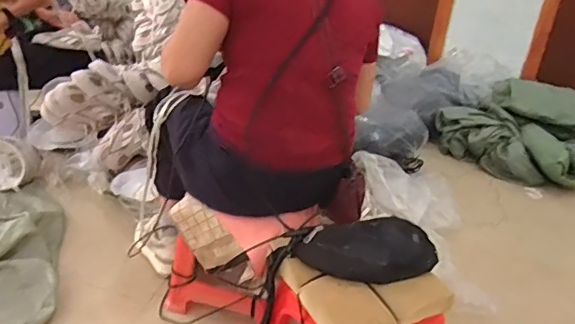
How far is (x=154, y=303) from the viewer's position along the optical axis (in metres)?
1.211

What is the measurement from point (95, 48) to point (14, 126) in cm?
45.1

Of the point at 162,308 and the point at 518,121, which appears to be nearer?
the point at 162,308

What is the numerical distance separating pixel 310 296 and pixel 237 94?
0.409 m

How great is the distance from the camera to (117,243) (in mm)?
1509

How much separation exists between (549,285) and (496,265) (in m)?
0.143

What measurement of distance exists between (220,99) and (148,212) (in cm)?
58.3

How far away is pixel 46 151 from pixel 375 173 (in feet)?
3.912

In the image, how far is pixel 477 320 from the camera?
1283 millimetres

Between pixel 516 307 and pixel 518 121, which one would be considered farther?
pixel 518 121

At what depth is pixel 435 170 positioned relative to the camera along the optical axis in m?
1.968

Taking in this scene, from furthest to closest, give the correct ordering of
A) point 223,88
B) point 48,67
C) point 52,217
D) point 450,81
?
point 450,81
point 48,67
point 52,217
point 223,88

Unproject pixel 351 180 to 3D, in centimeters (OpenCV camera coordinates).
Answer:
(14.1, 4.2, 112.9)

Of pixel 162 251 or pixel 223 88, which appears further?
pixel 162 251

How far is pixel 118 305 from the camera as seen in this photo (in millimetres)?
1266

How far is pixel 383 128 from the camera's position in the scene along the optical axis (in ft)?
6.515

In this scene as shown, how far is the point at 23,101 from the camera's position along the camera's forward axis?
6.060ft

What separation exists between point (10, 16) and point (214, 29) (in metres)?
1.051

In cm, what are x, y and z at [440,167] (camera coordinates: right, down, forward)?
(59.8, 2.3, 201.9)

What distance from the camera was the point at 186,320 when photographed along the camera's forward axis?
119.2 centimetres

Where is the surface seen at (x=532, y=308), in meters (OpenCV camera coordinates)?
(0.636, 0.383, 1.347)

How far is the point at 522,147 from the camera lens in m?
2.087

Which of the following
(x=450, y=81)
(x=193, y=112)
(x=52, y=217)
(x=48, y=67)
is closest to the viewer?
(x=193, y=112)
